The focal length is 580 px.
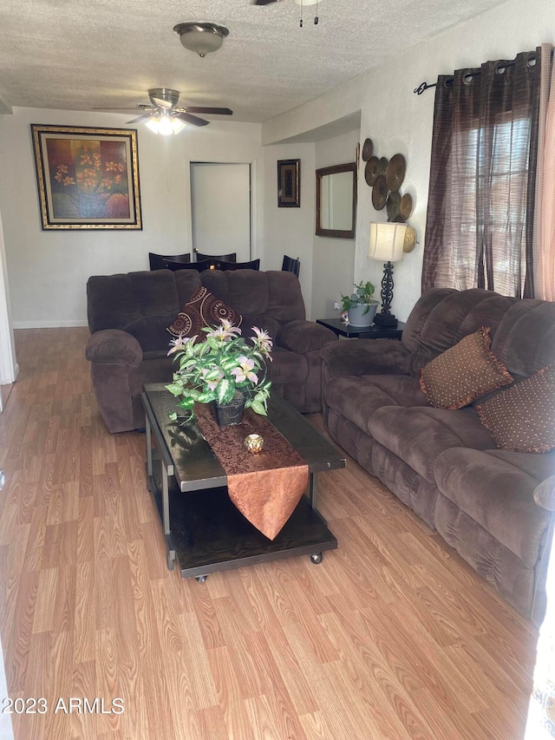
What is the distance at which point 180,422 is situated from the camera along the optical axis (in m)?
2.67

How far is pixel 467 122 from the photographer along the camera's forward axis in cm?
341

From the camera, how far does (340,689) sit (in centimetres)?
176

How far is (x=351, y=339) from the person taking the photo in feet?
12.3

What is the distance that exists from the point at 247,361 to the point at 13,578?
126cm

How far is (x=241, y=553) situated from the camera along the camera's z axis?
228 cm

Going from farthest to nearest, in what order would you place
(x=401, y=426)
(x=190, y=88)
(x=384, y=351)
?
(x=190, y=88), (x=384, y=351), (x=401, y=426)

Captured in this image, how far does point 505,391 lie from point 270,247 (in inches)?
213

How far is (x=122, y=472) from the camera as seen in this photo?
324cm

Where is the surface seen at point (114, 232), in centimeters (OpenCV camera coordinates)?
(-201, -169, 707)

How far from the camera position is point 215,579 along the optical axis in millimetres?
2285

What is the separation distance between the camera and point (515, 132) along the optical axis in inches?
121

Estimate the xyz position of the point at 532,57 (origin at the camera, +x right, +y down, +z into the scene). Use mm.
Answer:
(1286, -1572, 2898)

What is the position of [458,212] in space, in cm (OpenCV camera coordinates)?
(112, -98, 357)

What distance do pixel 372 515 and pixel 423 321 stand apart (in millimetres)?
1338

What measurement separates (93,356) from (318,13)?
7.93 ft

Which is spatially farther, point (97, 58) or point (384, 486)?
point (97, 58)

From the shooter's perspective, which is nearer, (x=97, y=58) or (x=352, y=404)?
(x=352, y=404)

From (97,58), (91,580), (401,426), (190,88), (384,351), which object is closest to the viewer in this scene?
(91,580)

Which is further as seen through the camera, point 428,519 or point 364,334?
point 364,334

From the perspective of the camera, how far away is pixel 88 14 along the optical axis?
3354mm

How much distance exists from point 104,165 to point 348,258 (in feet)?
10.2

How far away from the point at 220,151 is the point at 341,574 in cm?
616
